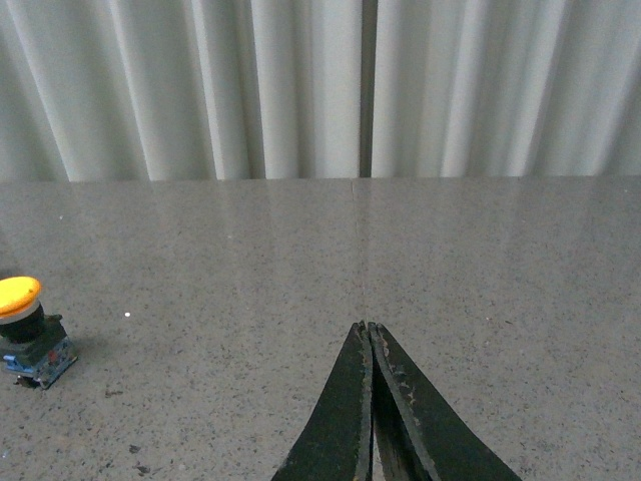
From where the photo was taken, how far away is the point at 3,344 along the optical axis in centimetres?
27.2

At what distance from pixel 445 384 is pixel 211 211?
38.2cm

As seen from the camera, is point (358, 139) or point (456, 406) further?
point (358, 139)

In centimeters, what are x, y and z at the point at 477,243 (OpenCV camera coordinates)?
(18.3, -0.3, 46.7)

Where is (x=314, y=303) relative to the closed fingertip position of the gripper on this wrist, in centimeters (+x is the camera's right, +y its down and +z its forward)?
(-1.3, 3.2, 27.2)

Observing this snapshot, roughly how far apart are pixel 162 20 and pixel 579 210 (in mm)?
650

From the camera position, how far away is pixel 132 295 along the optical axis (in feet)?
1.265

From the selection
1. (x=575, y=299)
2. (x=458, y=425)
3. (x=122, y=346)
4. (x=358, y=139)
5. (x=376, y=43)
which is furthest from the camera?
(x=358, y=139)

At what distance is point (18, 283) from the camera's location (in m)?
0.271

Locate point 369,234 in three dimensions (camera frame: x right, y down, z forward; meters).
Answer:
(0.059, -0.012, 0.486)

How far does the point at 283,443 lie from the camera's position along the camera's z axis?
252mm

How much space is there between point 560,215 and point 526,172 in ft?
0.519

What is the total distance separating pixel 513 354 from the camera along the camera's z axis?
31.4 centimetres

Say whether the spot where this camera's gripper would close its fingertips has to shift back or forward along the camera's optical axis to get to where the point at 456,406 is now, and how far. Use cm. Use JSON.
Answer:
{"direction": "forward", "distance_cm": 17.4}

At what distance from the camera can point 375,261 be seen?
0.436 m

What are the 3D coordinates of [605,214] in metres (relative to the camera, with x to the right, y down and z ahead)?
(0.382, -0.041, 0.530)

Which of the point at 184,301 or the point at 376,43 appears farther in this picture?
the point at 376,43

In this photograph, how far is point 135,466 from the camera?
240mm

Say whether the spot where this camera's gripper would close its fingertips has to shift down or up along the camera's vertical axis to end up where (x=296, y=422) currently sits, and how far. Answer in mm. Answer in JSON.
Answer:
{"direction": "down", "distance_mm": 96}

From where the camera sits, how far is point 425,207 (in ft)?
1.814

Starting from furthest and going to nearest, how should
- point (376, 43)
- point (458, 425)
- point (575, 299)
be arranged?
1. point (376, 43)
2. point (575, 299)
3. point (458, 425)

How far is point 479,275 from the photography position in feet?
1.349

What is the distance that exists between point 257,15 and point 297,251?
34.6 centimetres

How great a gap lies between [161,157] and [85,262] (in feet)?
0.890

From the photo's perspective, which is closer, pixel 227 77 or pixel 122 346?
pixel 122 346

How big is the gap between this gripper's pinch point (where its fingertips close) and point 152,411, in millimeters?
233

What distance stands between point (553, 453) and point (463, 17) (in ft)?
1.794
